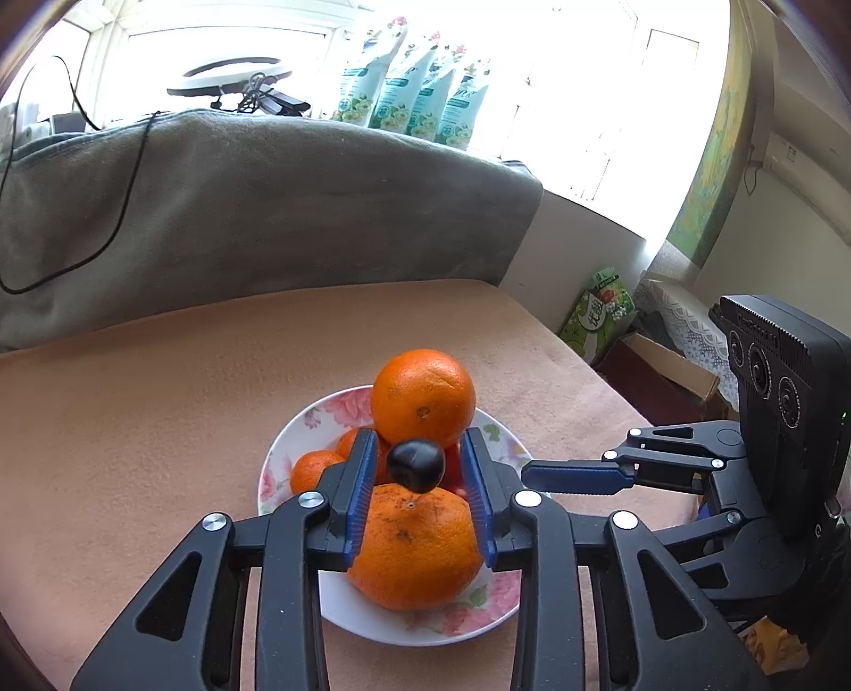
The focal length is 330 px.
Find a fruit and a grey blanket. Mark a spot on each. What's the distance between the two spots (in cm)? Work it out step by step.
Fruit: at (424, 394), depth ≈ 17.1 cm
Grey blanket: at (243, 204), depth ≈ 22.5 cm
Gap across the image ≈ 20.9 cm
Depth gap = 22.5 − 17.1 = 5.4 cm
Total distance = √(gap across the image² + depth gap²) = √(20.9² + 5.4²) = 21.6 cm
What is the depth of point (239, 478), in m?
0.178
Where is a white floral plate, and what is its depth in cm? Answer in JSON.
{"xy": [489, 600], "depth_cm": 13.6}
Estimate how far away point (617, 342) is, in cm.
71.8
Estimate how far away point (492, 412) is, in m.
0.289
